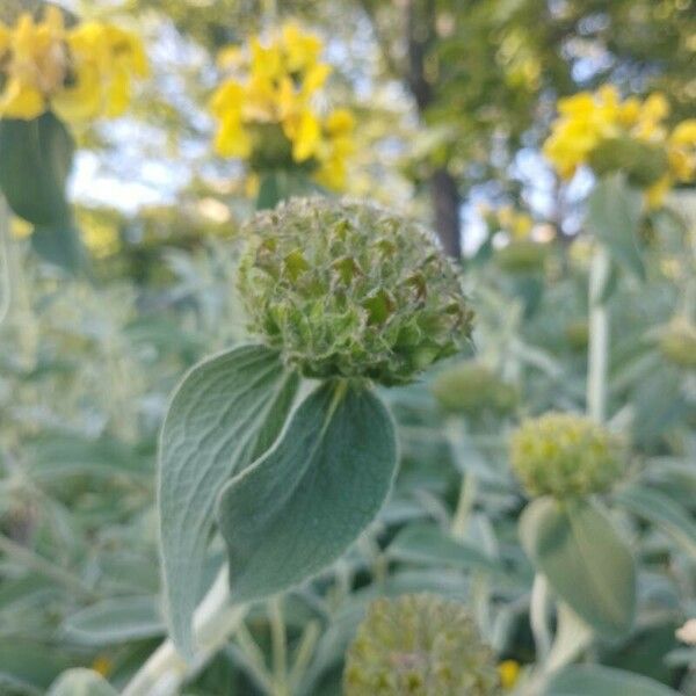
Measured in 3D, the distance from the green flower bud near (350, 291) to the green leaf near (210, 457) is 4.5 centimetres.
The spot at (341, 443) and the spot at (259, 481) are 2.4 centimetres apart.
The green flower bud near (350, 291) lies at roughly 26.7 centimetres from the camera.
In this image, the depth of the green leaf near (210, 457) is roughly 28.0 centimetres.
